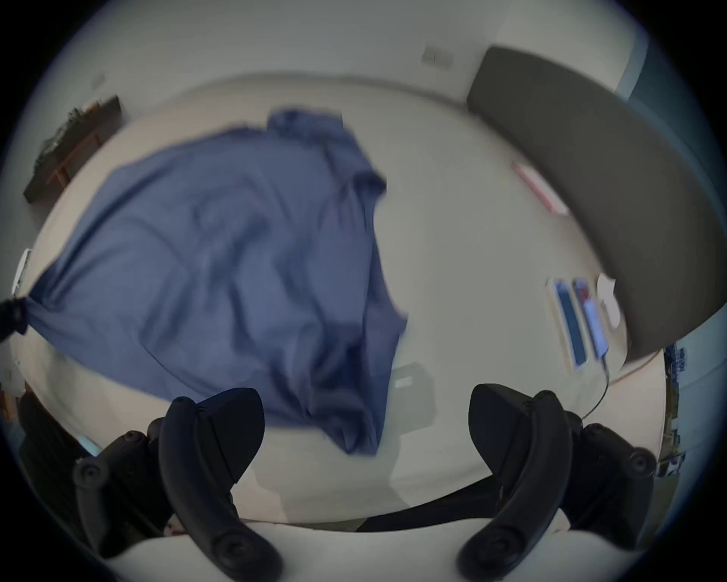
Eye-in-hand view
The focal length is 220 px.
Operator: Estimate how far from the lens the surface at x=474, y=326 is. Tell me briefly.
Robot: Roughly 197 millimeters from the viewpoint.
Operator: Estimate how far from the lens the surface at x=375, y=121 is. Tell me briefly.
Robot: Roughly 391 millimeters from the viewpoint.
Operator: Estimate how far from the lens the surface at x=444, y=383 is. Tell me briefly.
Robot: Roughly 169 millimeters from the viewpoint.
